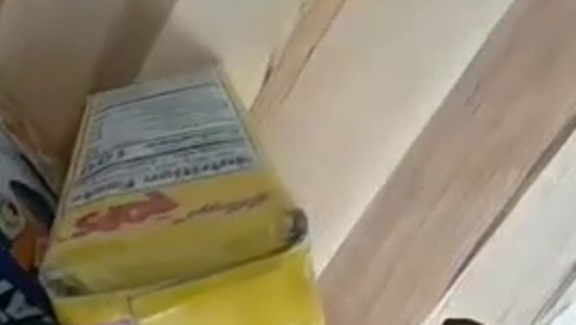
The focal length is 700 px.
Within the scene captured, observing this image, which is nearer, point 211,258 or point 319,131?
point 211,258

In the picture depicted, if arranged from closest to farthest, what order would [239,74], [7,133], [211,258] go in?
[211,258]
[7,133]
[239,74]

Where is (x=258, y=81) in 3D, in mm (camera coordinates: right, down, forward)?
(-10, -24, 217)

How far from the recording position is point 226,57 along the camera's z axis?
21.3 cm

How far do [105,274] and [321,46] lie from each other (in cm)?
13.3

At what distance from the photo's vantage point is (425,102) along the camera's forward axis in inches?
9.00

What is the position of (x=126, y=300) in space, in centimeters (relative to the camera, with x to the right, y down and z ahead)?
(-2.3, 2.0, 9.7)

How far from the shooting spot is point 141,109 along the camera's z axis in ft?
0.561

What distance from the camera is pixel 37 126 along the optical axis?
20.9cm

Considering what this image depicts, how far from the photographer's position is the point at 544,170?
0.799ft

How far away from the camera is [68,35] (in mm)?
203

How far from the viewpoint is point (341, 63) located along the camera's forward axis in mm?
220

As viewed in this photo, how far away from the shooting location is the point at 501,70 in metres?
0.230

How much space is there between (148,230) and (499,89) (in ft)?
0.517

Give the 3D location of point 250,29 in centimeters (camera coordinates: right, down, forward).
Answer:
(-1.2, -3.9, 21.2)

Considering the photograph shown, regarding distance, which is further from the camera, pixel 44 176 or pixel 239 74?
pixel 239 74

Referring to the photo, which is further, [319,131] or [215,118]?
[319,131]

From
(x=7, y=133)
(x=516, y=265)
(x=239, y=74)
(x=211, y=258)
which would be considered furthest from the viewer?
(x=516, y=265)

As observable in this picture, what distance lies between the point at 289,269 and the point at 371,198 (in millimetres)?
137

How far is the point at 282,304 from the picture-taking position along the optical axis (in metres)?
0.102

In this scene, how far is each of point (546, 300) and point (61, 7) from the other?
7.59 inches
